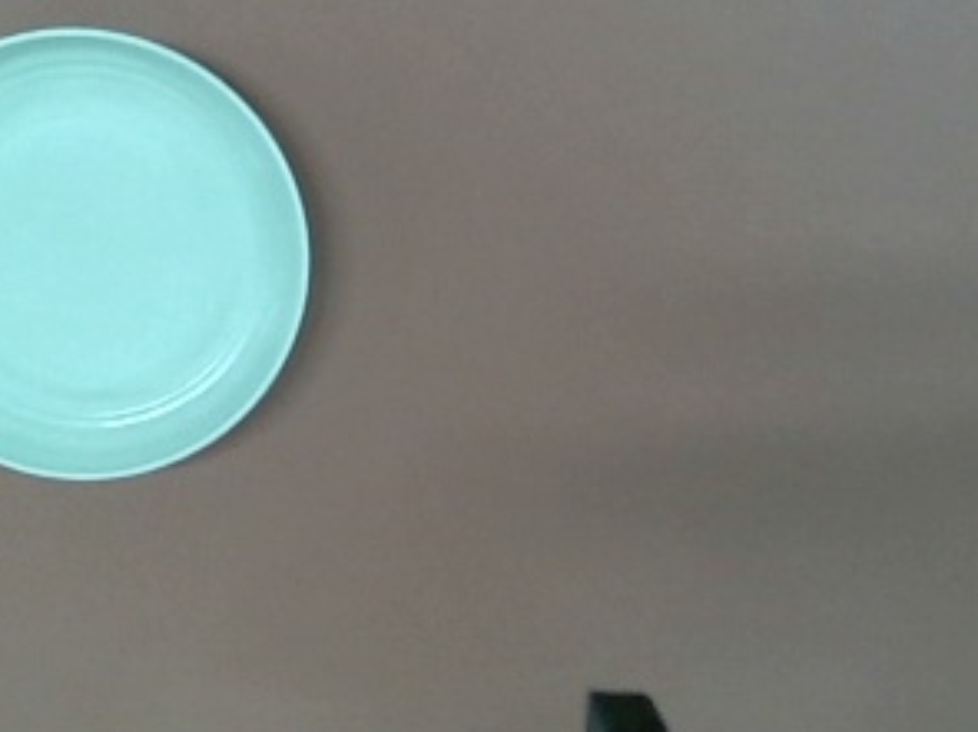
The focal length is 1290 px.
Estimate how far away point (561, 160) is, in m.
0.566
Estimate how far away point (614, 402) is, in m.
0.588
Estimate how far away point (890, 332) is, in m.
0.580
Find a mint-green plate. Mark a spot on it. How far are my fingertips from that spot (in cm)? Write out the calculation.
Where the fingertips would meet: at (218, 720), depth ~ 16.4 cm
Mint-green plate: at (77, 240), depth ~ 57.1 cm
Forward = object depth - fingertip depth = 57.1 - 16.4 = 40.7 cm
Right of the fingertips ~ -8.9 cm
Down from the fingertips ~ -6.6 cm
Distance = sqrt(forward**2 + right**2 + down**2) = sqrt(40.7**2 + (-8.9)**2 + (-6.6)**2) = 42.2 cm
